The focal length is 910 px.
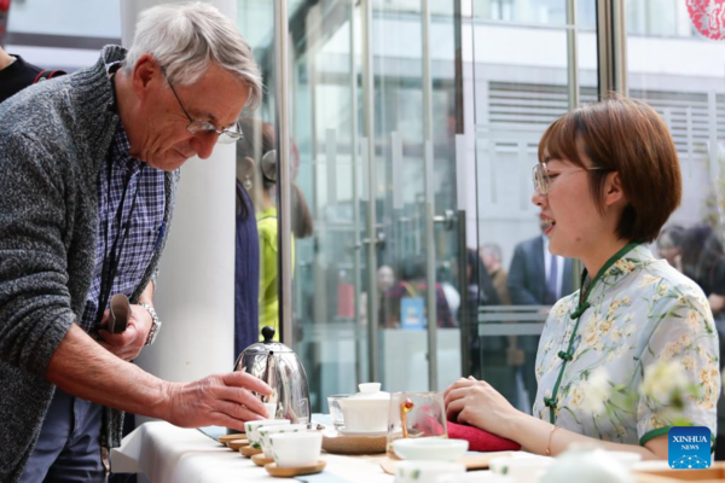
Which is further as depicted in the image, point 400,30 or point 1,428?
point 400,30

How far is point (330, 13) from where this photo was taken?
5.06 meters

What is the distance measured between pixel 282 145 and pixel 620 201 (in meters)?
1.54

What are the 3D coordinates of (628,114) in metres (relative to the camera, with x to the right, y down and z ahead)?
(0.51, -0.25, 1.76)

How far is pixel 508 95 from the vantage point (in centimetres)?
383

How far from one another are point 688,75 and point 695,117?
0.15 metres

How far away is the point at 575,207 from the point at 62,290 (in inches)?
39.3

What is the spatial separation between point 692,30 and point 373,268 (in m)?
2.11

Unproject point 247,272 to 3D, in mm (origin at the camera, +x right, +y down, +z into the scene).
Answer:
(-401, 107, 3172)

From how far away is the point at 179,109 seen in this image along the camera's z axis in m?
1.91

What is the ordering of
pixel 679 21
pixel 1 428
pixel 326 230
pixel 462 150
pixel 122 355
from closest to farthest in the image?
pixel 1 428, pixel 122 355, pixel 679 21, pixel 462 150, pixel 326 230

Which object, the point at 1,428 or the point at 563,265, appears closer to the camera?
the point at 1,428

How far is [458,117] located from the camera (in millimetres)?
4312

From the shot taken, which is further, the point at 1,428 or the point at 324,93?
the point at 324,93

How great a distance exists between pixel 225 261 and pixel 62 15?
460 cm

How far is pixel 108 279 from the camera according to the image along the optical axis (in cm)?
201

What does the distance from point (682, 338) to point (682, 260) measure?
6.08 feet

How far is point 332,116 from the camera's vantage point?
195 inches

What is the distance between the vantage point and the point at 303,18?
5020 millimetres

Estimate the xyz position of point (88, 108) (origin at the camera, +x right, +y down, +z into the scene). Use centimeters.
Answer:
(-56, -27, 186)

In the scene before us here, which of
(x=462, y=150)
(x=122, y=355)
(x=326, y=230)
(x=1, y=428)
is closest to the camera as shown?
(x=1, y=428)

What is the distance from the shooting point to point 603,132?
1781mm

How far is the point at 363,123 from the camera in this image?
4852 mm
